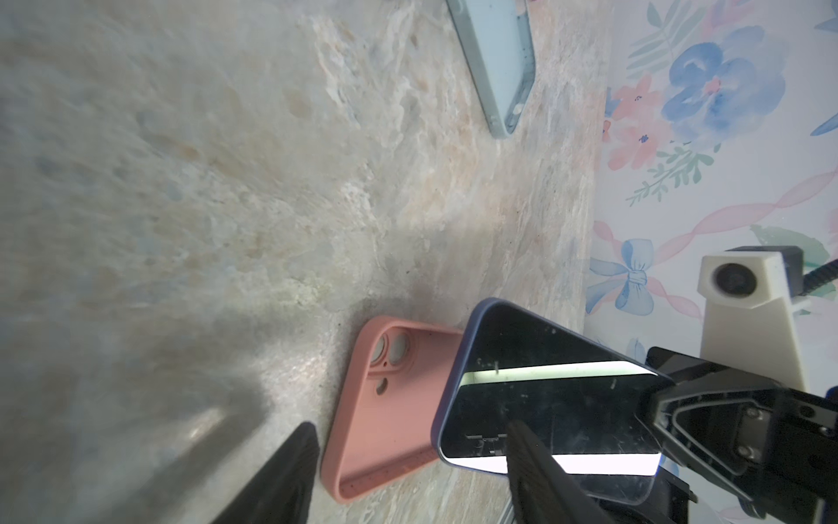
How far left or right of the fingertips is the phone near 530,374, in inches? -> For the phone near 530,374: 2.2 inches to the right.
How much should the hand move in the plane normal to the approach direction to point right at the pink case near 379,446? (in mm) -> The in-plane displacement from the gripper axis to the pink case near 379,446 amounts to 15 millimetres to the left and 52 millimetres down.
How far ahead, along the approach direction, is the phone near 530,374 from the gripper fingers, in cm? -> The phone near 530,374: 3.9 centimetres.
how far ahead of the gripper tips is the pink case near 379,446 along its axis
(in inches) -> 1.3 inches more.
